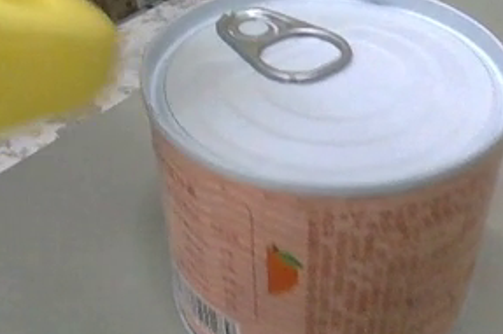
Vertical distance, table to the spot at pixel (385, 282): 36 millimeters
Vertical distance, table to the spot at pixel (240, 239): 45 millimeters
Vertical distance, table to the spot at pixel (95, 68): 85 millimeters
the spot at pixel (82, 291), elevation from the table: 0 millimeters
